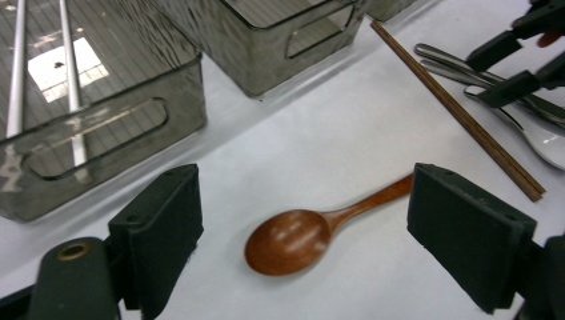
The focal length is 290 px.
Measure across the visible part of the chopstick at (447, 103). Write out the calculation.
Physical span ≈ 23.1 cm
Edge pixels: (379, 35), (542, 198)
Span in the image = √((542 - 379)² + (198 - 35)²) = 231 px
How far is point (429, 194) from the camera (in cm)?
8.7
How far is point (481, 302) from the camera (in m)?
0.070
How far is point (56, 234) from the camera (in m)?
0.195
